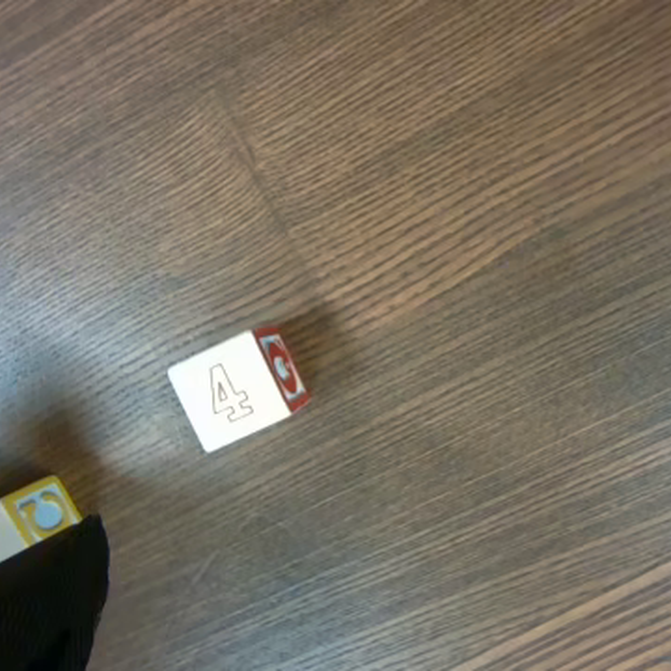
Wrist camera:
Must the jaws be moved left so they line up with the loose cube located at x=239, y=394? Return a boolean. true
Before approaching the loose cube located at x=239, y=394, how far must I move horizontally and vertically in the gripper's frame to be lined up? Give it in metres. 0.049 metres to the left, 0.023 metres down
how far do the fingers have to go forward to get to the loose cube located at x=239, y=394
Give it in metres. 0.089 metres
